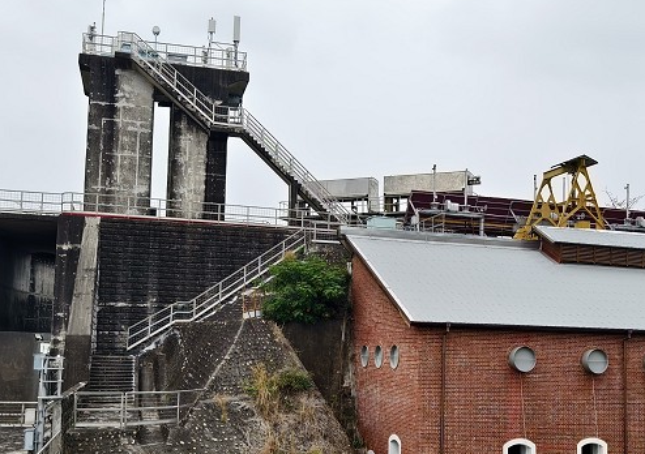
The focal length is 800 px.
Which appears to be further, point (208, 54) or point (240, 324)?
point (208, 54)

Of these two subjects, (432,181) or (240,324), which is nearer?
(240,324)

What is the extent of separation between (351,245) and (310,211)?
9.87 metres

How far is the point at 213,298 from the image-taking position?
26.6 m

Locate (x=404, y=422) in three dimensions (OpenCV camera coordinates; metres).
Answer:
(1.98, 4.75, 18.94)

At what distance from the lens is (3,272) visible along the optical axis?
31.6m

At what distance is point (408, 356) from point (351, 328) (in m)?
4.55

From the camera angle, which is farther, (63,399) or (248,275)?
(248,275)

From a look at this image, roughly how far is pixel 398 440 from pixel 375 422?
5.63ft

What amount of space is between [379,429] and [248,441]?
3.96 m

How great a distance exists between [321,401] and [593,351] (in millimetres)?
7196

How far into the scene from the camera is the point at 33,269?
34.3m

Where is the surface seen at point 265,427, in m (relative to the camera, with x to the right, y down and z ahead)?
(-1.33, 4.75, 18.74)

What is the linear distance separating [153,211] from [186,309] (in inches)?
356

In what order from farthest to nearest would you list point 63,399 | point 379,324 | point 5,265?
point 5,265
point 379,324
point 63,399

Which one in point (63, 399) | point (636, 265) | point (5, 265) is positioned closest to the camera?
point (63, 399)

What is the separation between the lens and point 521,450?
1855 cm

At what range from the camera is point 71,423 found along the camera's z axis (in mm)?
17783

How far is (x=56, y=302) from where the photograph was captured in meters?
27.0

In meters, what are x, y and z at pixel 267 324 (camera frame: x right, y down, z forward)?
(-1.53, 2.75, 22.50)

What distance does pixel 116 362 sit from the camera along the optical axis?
78.3 feet

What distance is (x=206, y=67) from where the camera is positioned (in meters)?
35.9

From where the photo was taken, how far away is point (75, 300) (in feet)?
85.0
